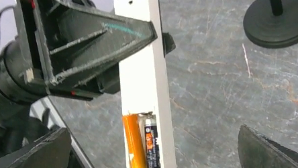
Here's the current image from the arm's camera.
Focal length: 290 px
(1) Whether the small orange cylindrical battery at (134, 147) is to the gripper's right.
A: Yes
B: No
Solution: B
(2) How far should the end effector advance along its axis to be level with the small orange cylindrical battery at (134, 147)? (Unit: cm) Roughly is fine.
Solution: 2cm
